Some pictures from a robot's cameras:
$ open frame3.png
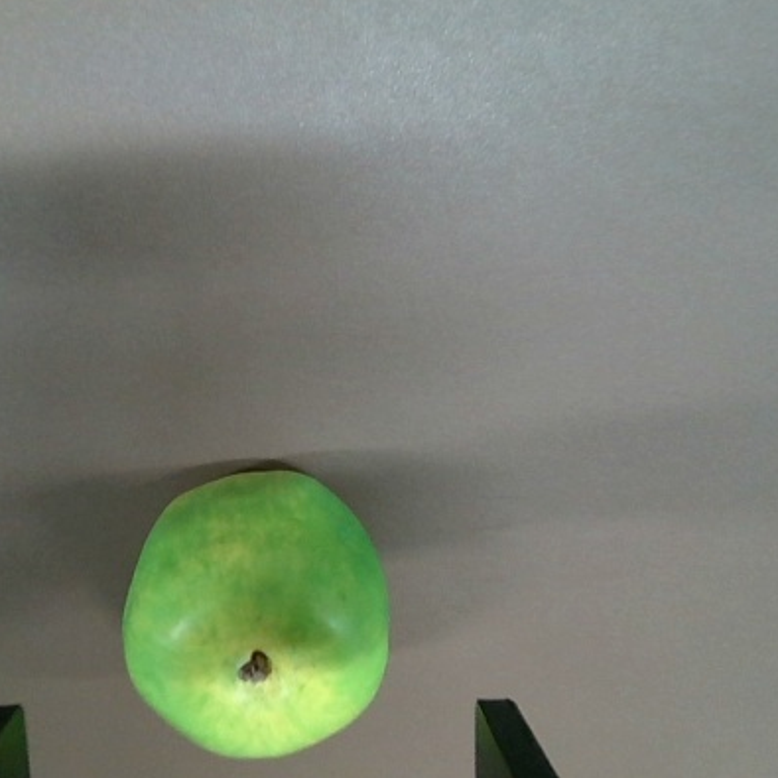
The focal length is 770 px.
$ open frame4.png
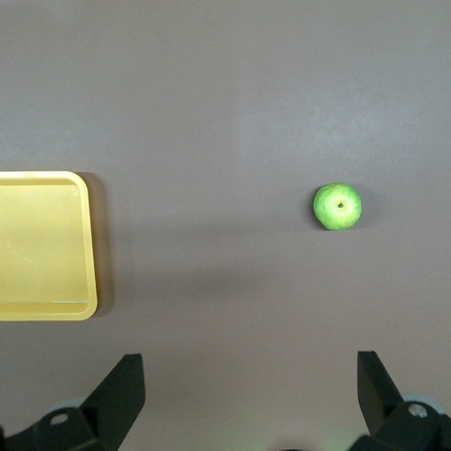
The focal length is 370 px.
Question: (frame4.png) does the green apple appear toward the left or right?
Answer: Right.

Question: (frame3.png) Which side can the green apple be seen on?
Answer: Left.

